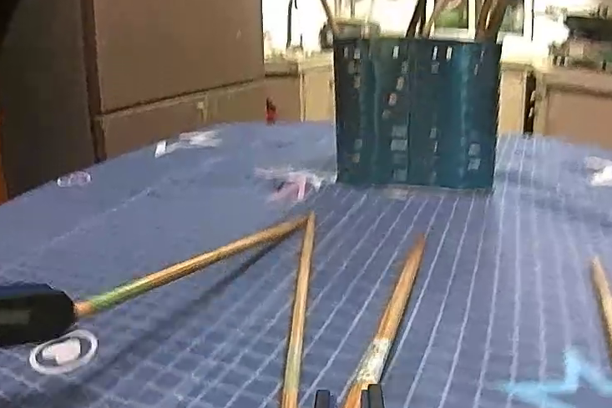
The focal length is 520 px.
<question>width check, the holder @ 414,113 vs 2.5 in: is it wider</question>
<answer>Yes</answer>
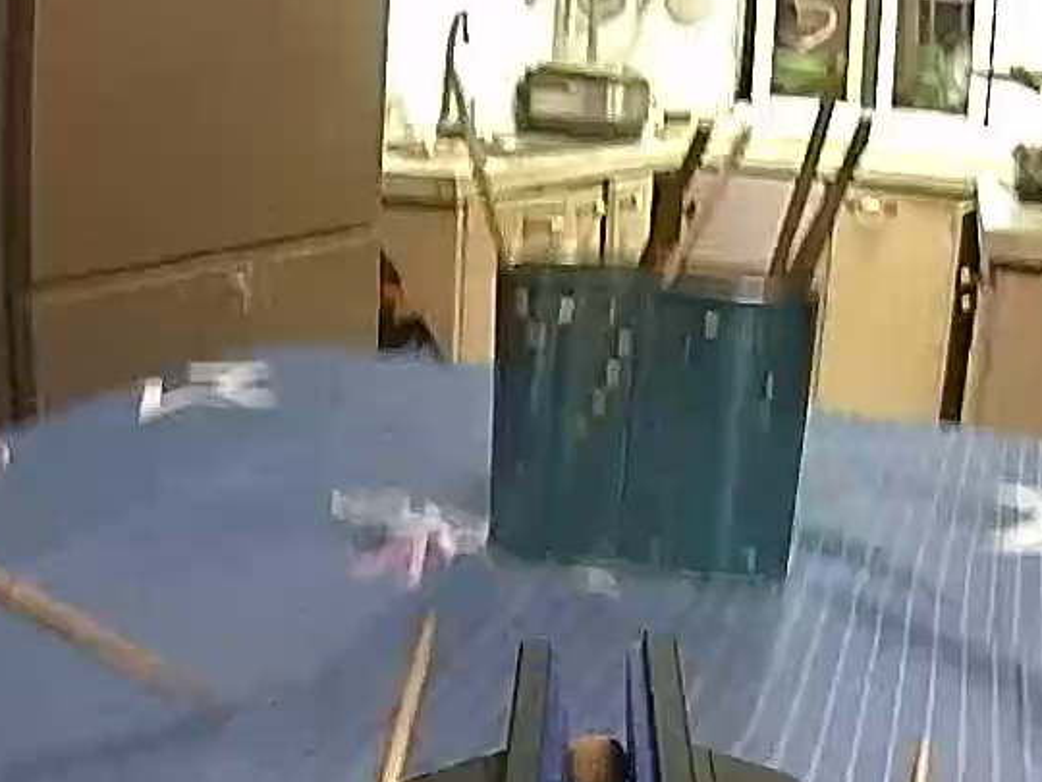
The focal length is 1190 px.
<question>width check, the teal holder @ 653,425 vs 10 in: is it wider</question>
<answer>No</answer>
